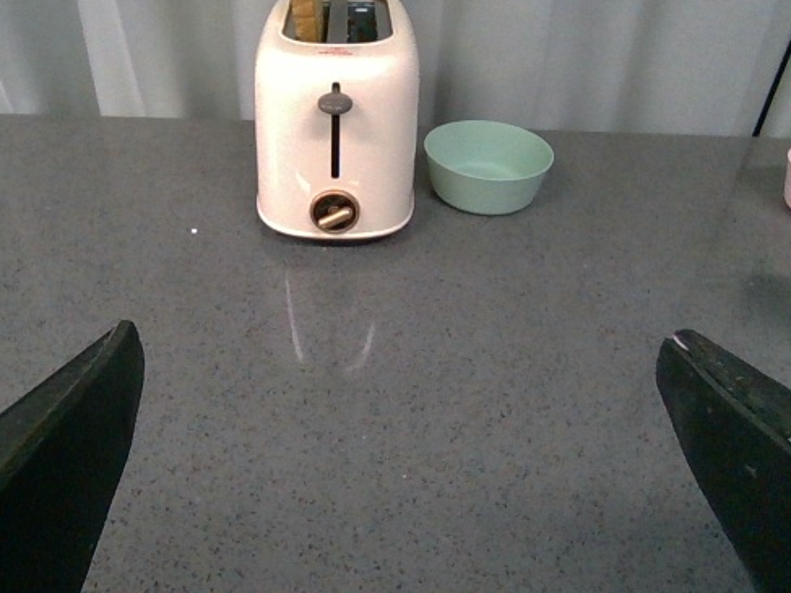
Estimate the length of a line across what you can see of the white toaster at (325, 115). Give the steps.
Real size ≈ 12.1 cm
Edge pixels: (255, 115), (416, 115)
Apparent size = 416 - 255 = 161 px
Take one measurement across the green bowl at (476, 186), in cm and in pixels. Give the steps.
Real size ≈ 11.5 cm
Edge pixels: (429, 167), (549, 167)
Apparent size = 549 - 429 = 120 px
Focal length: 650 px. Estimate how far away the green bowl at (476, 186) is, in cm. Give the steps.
Depth = focal length × real size / apparent size = 650 × 11.5 / 120 = 62.3 cm
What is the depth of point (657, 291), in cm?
50.4
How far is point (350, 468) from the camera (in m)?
0.359
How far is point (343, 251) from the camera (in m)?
0.544
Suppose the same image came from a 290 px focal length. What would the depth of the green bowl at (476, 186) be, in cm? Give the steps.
Depth = focal length × real size / apparent size = 290 × 11.5 / 120 = 27.8 cm
